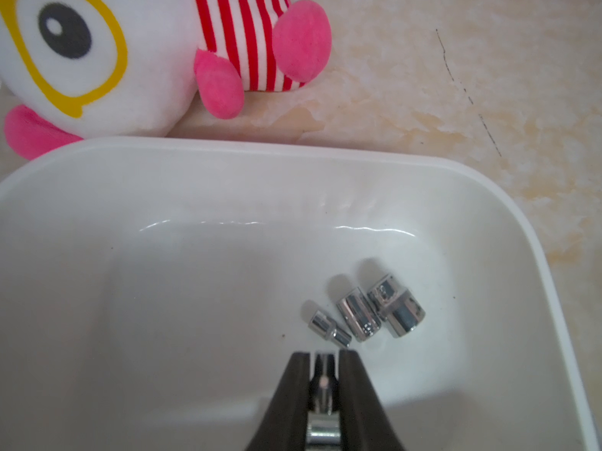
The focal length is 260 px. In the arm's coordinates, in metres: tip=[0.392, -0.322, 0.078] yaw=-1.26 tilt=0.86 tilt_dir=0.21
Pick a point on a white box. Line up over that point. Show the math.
White box: at (269, 149)
Where the gripper would land: (322, 364)
Gap right in the image ≈ -0.025 m
Gap up in the image ≈ 0.087 m
Image right, in the arm's axes = (cos(yaw), sin(yaw)) = (cos(-1.26), sin(-1.26)) = (0.306, -0.952)
Image up, in the arm's axes = (-sin(yaw), cos(yaw)) = (0.952, 0.306)
Move = gap right * image right + gap up * image up = -0.025 * (0.306, -0.952) + 0.087 * (0.952, 0.306) = (0.075, 0.050) m
New position = tip + move = (0.392, -0.322) + (0.075, 0.050) = (0.467, -0.272) m
Distance to move = sqrt(0.075^2 + 0.050^2) = 0.090 m
Lined up already (within 0.02 m)? 0.090 >= 0.02, so no
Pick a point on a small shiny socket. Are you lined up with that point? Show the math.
Small shiny socket: at (323, 383)
Where the gripper would land: (322, 364)
Gap right in the image ≈ -0.001 m
Gap up in the image ≈ -0.003 m
Image right, in the arm's axes = (cos(yaw), sin(yaw)) = (cos(-1.26), sin(-1.26)) = (0.306, -0.952)
Image up, in the arm's axes = (-sin(yaw), cos(yaw)) = (0.952, 0.306)
Move = gap right * image right + gap up * image up = -0.001 * (0.306, -0.952) + (-0.003) * (0.952, 0.306) = (-0.003, 0.000) m
New position = tip + move = (0.392, -0.322) + (-0.003, 0.000) = (0.389, -0.322) m
Distance to move = sqrt((-0.003)^2 + 0.000^2) = 0.003 m
Lined up (within 0.02 m)? 0.003 < 0.02, so yes
